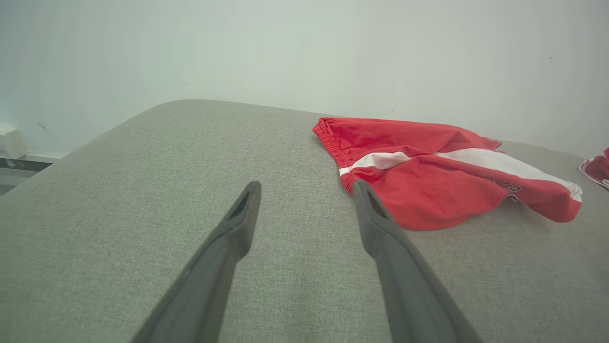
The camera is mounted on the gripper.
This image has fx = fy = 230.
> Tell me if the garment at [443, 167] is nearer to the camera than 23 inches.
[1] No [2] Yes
[2] Yes
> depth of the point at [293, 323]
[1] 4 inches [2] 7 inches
[2] 7 inches
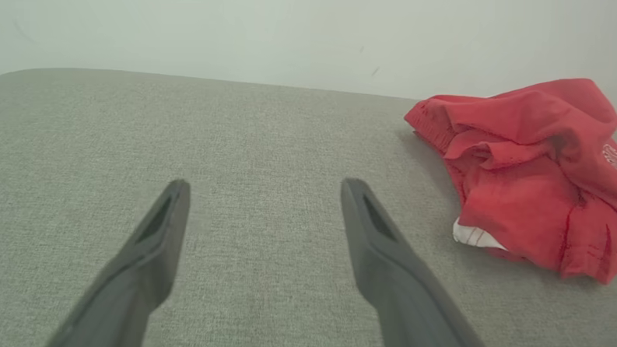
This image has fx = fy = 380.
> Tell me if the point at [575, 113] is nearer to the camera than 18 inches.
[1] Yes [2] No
[1] Yes
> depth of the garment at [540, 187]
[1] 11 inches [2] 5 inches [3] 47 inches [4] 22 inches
[1] 11 inches
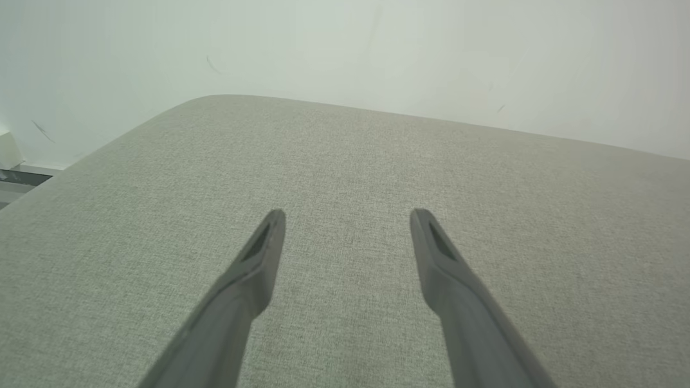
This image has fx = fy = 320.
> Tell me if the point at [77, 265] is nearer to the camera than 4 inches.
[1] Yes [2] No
[2] No
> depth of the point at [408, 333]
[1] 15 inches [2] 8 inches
[2] 8 inches
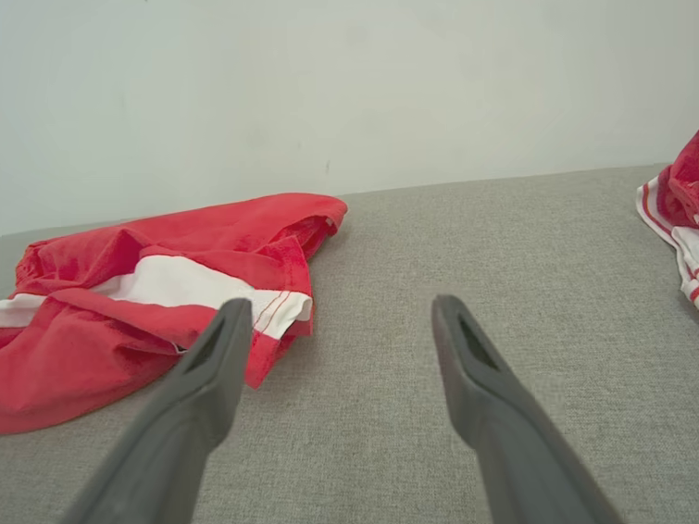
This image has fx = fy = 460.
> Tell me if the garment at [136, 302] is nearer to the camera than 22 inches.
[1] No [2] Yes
[2] Yes
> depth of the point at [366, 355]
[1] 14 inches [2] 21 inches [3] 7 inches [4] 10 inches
[4] 10 inches
